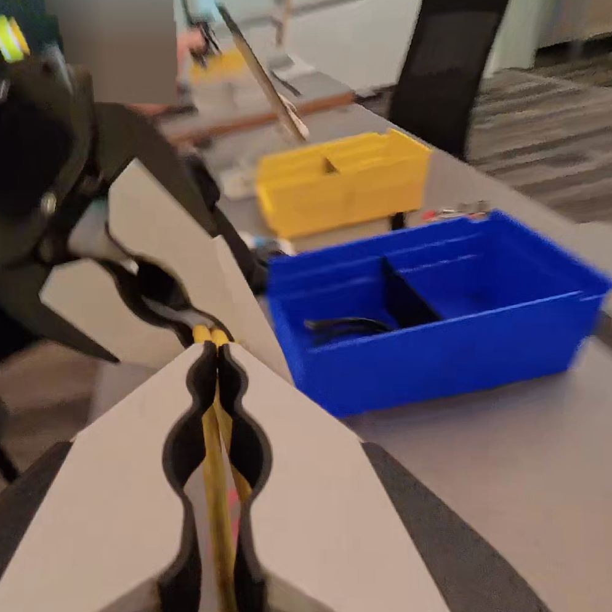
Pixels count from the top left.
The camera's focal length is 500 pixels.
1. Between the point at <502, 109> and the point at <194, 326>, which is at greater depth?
point at <502, 109>
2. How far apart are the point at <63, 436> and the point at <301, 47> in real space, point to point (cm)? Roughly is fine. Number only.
450
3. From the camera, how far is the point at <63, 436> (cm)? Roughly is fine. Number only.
155
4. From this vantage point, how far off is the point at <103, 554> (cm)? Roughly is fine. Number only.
6
